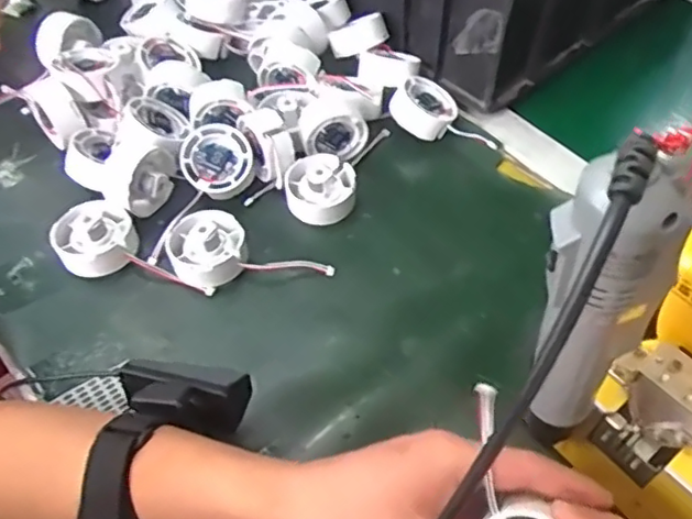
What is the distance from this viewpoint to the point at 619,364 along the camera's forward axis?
13.57 inches

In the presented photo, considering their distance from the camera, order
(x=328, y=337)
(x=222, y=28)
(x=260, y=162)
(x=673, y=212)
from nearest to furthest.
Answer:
(x=673, y=212) → (x=328, y=337) → (x=260, y=162) → (x=222, y=28)

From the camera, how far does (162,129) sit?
54.8cm

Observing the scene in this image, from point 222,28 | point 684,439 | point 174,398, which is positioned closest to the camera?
point 684,439

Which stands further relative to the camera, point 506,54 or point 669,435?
point 506,54

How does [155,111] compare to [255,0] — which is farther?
[255,0]

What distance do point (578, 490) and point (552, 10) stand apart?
0.417 metres

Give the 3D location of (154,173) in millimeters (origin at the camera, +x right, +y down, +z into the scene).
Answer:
(-147, -67, 518)

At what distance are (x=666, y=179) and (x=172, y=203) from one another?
40.2cm

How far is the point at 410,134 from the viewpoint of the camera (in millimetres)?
573

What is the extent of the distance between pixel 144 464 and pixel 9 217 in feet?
0.964

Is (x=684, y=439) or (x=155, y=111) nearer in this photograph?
(x=684, y=439)

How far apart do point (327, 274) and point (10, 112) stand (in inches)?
13.68

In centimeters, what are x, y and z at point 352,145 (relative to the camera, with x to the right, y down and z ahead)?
(0.6, -9.6, 55.5)

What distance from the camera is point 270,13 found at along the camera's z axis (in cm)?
63.9

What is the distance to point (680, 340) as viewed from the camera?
0.340 metres

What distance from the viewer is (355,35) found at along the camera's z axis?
61.2cm

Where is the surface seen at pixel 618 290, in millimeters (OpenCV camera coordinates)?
(95, 11, 226)

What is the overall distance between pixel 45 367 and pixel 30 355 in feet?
0.050

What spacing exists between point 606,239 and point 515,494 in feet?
0.569

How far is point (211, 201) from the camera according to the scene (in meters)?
0.529

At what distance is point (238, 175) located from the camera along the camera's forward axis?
528 mm

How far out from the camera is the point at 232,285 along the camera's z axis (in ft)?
1.592
